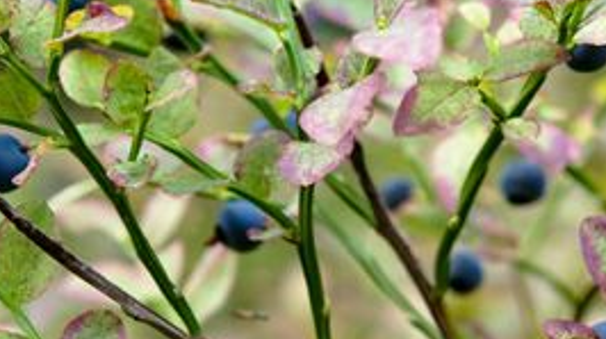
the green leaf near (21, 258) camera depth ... 11.4 in
